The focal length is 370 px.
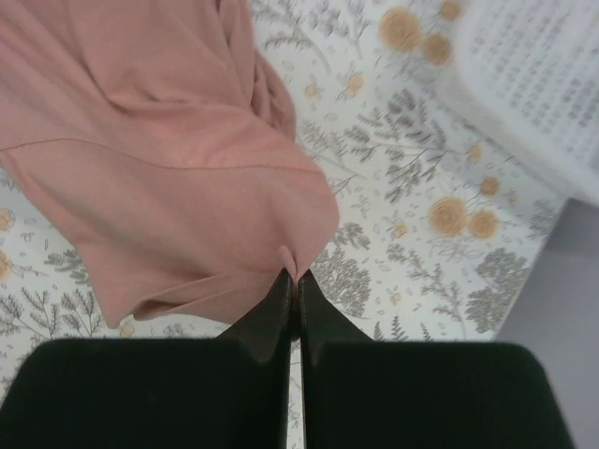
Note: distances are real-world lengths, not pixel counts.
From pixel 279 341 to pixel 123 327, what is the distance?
0.936 ft

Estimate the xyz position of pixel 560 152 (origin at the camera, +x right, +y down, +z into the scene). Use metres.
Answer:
(0.185, -0.054, 0.259)

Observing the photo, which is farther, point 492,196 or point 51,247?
point 492,196

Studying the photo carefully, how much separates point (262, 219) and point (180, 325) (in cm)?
16.0

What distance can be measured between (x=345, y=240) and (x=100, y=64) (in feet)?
0.796

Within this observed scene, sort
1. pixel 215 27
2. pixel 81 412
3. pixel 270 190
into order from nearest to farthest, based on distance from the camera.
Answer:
pixel 81 412 < pixel 270 190 < pixel 215 27

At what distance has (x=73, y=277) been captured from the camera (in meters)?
0.304

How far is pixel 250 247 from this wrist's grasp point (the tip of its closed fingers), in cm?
7.6

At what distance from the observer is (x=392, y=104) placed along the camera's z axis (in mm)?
342

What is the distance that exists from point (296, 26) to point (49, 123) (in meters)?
0.211

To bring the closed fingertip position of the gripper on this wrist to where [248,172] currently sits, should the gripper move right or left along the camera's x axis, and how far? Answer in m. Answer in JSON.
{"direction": "left", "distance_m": 0.032}

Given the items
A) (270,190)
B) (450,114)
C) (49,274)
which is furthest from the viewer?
(450,114)

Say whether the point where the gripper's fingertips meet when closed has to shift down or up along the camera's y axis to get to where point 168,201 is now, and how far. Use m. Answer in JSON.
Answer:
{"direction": "up", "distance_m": 0.037}

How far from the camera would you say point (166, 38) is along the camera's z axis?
0.878ft

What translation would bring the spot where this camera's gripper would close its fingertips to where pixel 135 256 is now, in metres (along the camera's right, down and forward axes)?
(-0.111, 0.000, 0.101)

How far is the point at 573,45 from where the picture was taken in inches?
14.39

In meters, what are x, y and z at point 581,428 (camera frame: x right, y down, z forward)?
(0.243, 0.173, 0.314)

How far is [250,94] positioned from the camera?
0.285m

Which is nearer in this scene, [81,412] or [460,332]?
[81,412]

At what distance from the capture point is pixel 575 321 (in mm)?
361

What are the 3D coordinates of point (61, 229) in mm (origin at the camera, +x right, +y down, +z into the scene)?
(-167, 1, 255)

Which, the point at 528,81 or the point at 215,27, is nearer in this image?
the point at 215,27

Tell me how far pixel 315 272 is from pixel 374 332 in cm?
8.6

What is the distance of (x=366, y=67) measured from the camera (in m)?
0.335

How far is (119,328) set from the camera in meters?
0.313

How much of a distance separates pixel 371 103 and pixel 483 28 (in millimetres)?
133

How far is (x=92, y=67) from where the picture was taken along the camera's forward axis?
0.263 m
